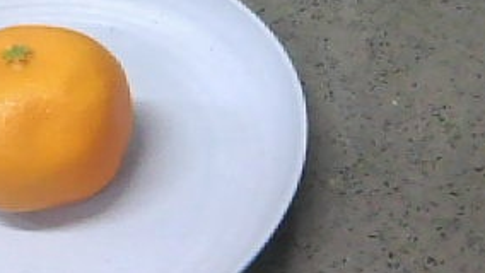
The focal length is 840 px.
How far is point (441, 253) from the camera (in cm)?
32.0
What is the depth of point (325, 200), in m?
0.338
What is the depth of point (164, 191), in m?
0.339
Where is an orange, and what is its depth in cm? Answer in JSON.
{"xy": [29, 99], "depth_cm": 30.3}
